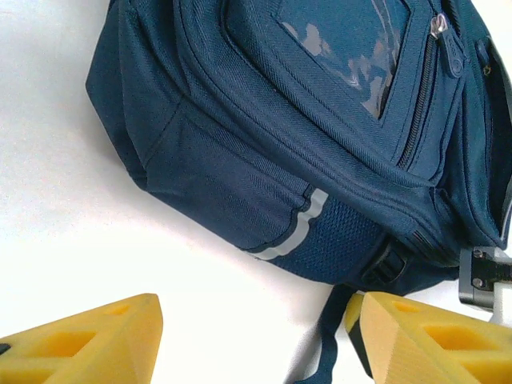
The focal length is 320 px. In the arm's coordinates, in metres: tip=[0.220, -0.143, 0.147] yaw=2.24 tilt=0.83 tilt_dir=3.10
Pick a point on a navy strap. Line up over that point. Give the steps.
Navy strap: pixel (331, 316)
Spot straight below the gripper: (143, 272)
Offset right in the image ≈ 0.164 m
Offset up in the image ≈ -0.049 m
Image right, in the arm's axes = (cos(yaw), sin(yaw)) = (cos(2.24), sin(2.24)) = (-0.620, 0.784)
Image up, in the arm's axes = (-sin(yaw), cos(yaw)) = (-0.784, -0.620)
Move = offset right × image right + offset up × image up = 0.164 × (-0.620, 0.784) + (-0.049) × (-0.784, -0.620) = (-0.063, 0.159) m
Target = tip + move = (0.220, -0.143) + (-0.063, 0.159) = (0.157, 0.016) m
Length of the move = √((-0.063)² + 0.159²) = 0.171 m
Lined up already (within 0.02 m)? 0.171 ≥ 0.02, so no
